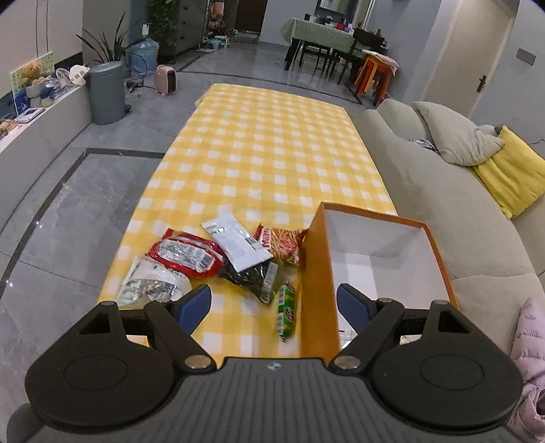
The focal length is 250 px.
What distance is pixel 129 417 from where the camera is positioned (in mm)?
35

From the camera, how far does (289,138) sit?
0.708 metres

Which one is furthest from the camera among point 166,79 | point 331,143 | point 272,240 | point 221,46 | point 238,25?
point 238,25

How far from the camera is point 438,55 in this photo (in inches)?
67.14

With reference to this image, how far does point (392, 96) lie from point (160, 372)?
122.97 inches

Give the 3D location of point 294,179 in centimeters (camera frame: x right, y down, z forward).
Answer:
(4.8, -11.3, 57.9)

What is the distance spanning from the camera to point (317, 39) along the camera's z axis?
2.469m

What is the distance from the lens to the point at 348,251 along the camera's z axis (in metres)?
0.457

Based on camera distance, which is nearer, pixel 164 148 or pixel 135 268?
pixel 135 268

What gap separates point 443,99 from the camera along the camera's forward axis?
204.8 cm

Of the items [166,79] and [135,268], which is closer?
[135,268]

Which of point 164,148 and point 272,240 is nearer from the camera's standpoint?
point 272,240

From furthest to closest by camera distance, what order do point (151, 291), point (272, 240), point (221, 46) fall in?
point (221, 46) > point (272, 240) > point (151, 291)

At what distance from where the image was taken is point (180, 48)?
2427 mm

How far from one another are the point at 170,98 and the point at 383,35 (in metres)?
2.999

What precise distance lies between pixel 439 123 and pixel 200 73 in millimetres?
2281

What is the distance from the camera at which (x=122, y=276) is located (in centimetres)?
33.9

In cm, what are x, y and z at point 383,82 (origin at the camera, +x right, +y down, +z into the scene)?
(123.2, -163.3, 232.8)

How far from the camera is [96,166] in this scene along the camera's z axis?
1.038 m

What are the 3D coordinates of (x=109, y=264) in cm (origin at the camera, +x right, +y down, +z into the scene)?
(-57.0, 12.8, 74.5)

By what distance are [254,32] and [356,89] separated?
316.1cm

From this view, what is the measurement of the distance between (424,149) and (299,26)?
2546 mm

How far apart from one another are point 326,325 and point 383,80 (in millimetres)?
2944
